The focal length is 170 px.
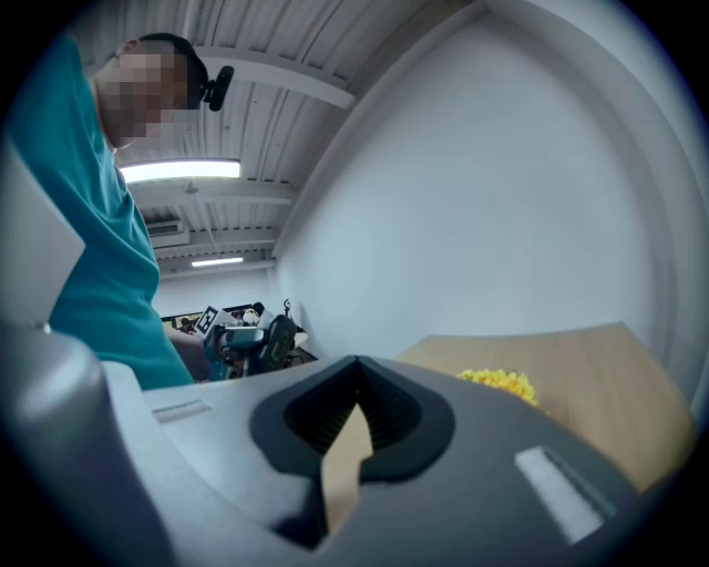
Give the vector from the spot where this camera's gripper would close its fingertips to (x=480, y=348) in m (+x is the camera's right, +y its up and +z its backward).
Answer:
(0.547, -0.252, -0.500)

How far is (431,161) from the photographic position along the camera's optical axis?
0.81m

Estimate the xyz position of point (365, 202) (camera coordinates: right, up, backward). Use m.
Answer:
(0.066, 0.633, -1.305)

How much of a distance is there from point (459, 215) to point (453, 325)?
59.8 cm

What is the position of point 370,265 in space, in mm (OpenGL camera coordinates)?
(111, 112, -1357)

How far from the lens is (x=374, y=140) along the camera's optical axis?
3.604 feet

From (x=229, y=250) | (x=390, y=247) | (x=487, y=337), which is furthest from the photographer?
(x=229, y=250)

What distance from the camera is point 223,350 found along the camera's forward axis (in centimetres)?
22.6

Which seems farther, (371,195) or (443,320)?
(371,195)

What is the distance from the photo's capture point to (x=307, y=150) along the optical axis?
1.79 metres

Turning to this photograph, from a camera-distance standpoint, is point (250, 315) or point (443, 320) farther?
point (250, 315)

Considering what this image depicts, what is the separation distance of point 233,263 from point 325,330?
366.4 centimetres

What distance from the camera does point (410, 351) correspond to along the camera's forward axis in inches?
31.62

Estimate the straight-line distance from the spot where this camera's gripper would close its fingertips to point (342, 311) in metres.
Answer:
1.74

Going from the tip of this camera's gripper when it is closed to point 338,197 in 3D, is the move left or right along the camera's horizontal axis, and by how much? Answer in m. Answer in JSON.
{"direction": "left", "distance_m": 0.181}

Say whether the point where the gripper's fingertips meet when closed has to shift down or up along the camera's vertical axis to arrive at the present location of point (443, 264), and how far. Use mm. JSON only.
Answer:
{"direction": "up", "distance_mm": 136}

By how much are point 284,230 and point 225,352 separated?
323.7 centimetres

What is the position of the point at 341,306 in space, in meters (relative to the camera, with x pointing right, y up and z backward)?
(-0.167, -0.299, -1.812)

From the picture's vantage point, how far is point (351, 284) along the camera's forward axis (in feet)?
5.28

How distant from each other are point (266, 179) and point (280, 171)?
0.930 ft

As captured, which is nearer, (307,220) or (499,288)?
(499,288)

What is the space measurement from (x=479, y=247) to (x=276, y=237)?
3975mm

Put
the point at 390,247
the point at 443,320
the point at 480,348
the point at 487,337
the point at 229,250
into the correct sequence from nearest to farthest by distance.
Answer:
the point at 480,348, the point at 487,337, the point at 443,320, the point at 390,247, the point at 229,250

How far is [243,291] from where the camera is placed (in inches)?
168.89

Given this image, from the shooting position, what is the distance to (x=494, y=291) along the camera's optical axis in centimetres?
66.4

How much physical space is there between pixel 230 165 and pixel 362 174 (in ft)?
3.80

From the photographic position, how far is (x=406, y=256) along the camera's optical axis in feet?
3.52
